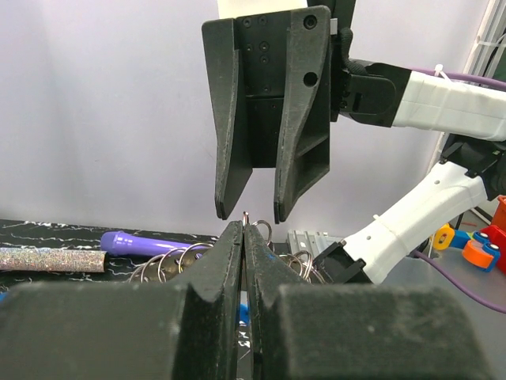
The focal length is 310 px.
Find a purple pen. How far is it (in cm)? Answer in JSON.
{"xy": [118, 243], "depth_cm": 60.2}
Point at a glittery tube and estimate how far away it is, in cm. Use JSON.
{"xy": [14, 259], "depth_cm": 54.1}
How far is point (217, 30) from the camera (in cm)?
18.8
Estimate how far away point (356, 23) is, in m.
0.557
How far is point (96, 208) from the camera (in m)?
0.727
